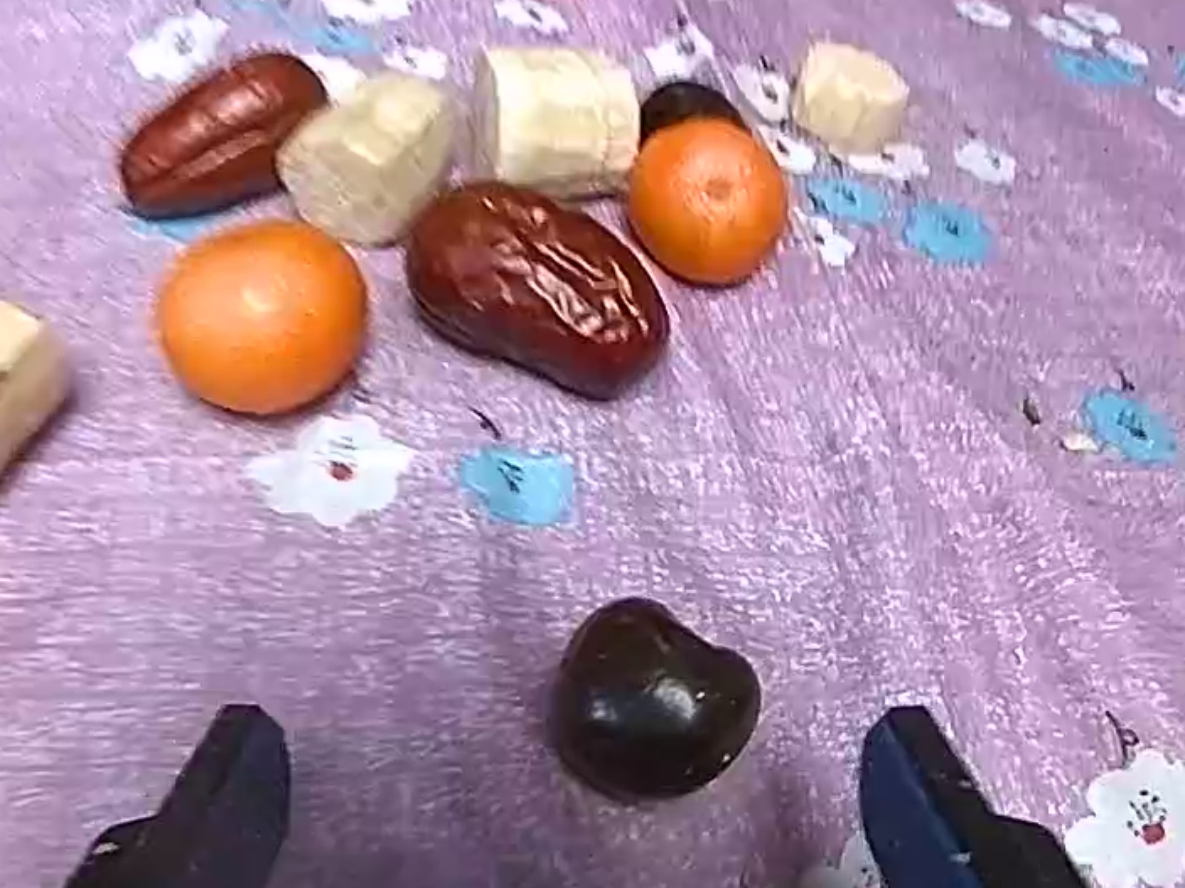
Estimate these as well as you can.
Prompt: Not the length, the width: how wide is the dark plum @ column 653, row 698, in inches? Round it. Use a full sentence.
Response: The span of the dark plum @ column 653, row 698 from edge to edge is 1 inch.

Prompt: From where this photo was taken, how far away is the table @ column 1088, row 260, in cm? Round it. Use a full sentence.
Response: Relative to the camera, the table @ column 1088, row 260 sits at a depth of 24 centimetres.

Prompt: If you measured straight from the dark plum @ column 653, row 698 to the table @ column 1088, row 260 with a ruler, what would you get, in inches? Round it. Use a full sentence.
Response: distance from the dark plum @ column 653, row 698 to the table @ column 1088, row 260 is roughly 7 inches

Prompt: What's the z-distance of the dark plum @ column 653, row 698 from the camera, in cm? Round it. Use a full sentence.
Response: The dark plum @ column 653, row 698 sits 13 centimetres from the camera.

